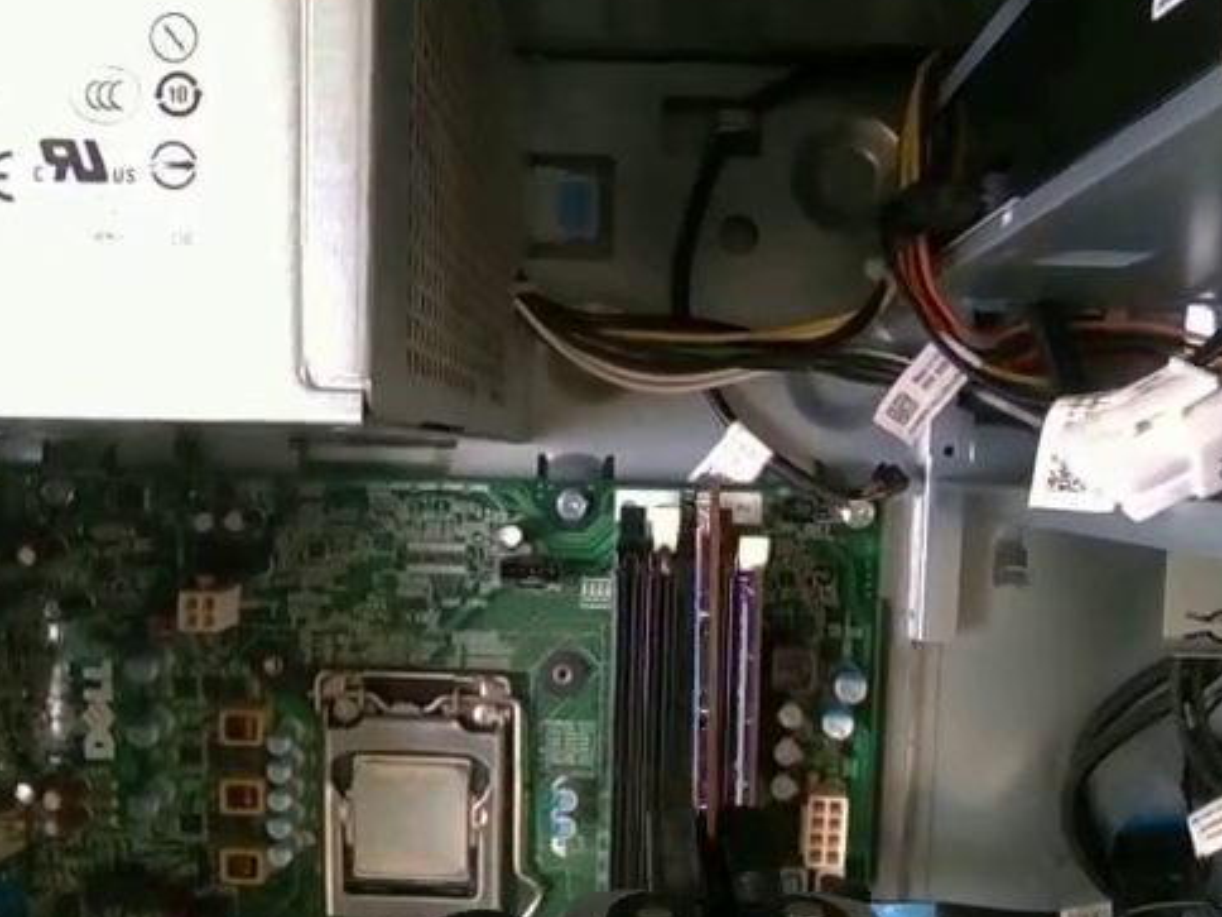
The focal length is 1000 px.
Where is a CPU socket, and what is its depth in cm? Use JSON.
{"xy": [422, 743], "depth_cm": 25.3}
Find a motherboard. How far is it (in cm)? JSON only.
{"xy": [261, 723], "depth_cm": 25.1}
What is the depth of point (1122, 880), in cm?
25.5
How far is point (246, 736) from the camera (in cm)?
25.1
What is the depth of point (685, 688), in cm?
24.9
